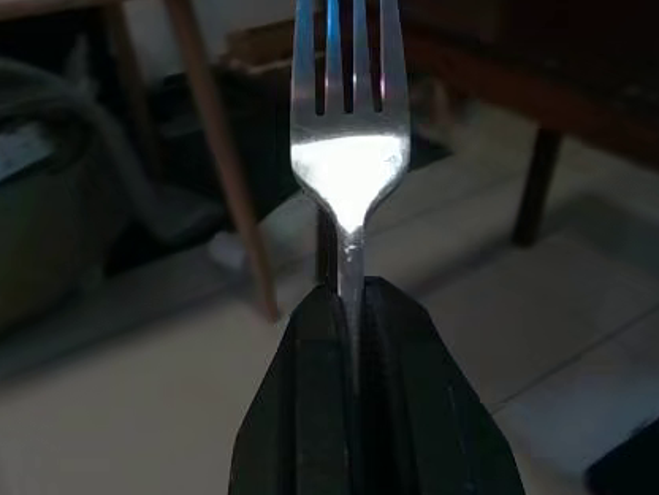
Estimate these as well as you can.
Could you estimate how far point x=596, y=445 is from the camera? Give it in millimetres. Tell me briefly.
From the viewpoint of this photo, point x=596, y=445 is 1003 millimetres away.
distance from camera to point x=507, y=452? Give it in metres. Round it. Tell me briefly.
The camera sees point x=507, y=452 at a depth of 0.08 metres.
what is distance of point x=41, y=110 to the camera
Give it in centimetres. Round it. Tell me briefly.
Point x=41, y=110 lies at roughly 103 centimetres from the camera.
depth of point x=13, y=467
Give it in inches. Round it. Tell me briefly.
Point x=13, y=467 appears at a camera distance of 36 inches.
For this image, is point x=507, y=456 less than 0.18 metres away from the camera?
yes
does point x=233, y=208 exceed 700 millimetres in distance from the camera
yes
